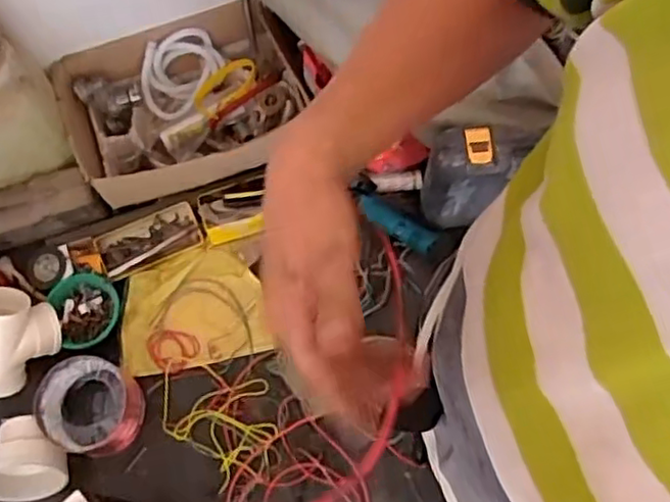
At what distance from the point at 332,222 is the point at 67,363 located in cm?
115.3

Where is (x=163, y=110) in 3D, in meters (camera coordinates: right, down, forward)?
(-0.424, -0.348, 1.612)

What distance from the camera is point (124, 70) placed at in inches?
61.86

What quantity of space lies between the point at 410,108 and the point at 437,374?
0.570 feet

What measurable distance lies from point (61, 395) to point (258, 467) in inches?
16.91

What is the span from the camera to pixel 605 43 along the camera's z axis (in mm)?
279

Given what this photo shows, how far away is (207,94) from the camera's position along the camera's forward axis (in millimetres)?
1619

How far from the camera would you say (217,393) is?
141.9 cm

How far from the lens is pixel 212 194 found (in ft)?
5.045

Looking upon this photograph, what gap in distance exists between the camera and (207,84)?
5.318 ft

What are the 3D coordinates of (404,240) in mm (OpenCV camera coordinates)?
(152, -24, 1468)

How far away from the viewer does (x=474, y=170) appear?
130.0 centimetres

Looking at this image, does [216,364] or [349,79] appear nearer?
[349,79]

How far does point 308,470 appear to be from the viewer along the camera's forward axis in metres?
1.364

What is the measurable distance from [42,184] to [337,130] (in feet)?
3.971

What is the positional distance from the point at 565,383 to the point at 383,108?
191 mm

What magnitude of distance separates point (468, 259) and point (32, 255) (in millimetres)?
1337

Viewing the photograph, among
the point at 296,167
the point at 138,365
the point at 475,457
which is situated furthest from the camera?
the point at 138,365

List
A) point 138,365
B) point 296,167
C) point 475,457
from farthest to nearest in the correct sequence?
point 138,365 > point 475,457 > point 296,167

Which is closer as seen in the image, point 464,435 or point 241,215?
point 464,435

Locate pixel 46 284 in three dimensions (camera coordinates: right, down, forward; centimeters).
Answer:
(-66.7, 7.7, 148.8)

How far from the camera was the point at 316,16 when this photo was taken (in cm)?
122.9

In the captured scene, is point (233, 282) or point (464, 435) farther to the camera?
point (233, 282)
